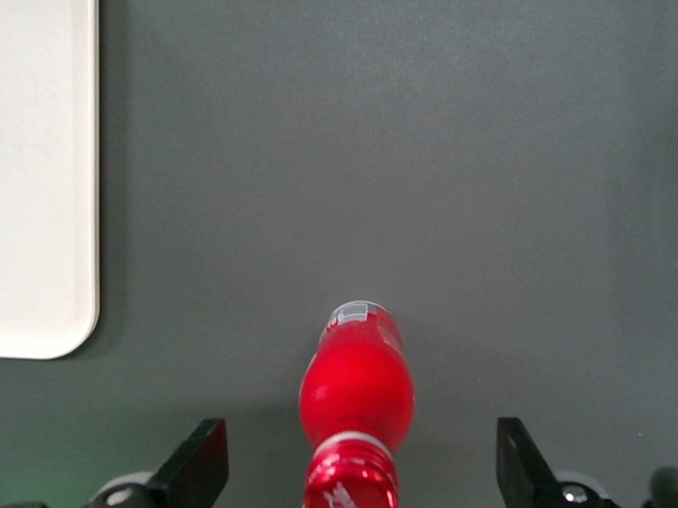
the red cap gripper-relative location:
left: 0 millimeters, down: 12 millimeters and back: 20 millimeters
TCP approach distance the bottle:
25 millimeters
